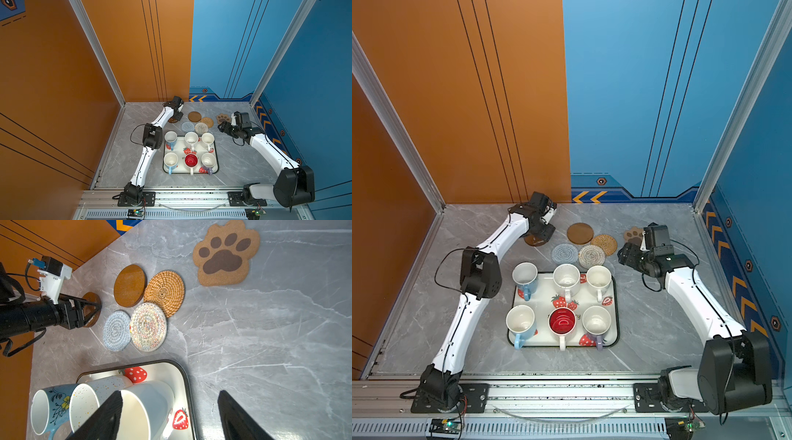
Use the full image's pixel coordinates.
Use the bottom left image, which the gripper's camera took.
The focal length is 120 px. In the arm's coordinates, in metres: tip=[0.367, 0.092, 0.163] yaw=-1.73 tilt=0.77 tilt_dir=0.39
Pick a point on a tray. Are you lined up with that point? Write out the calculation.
Tray: at (186, 381)
Going straight down, the gripper lands at: (207, 369)
Gap right in the image ≈ -0.034 m
Gap up in the image ≈ -0.021 m
Image right, in the arm's axes = (cos(yaw), sin(yaw)) = (cos(-1.73), sin(-1.73)) = (-0.159, -0.987)
Image up, in the arm's axes = (-sin(yaw), cos(yaw)) = (0.987, -0.159)
Move = gap right · image right + gap up · image up = -0.034 · (-0.159, -0.987) + (-0.021) · (0.987, -0.159) = (-0.015, 0.037) m
Goal = tip + move = (0.367, 0.092) + (-0.015, 0.037) = (0.352, 0.129) m
Length of the move = √((-0.015)² + 0.037²) = 0.040 m
Lined up (within 0.02 m)? 0.040 ≥ 0.02, so no
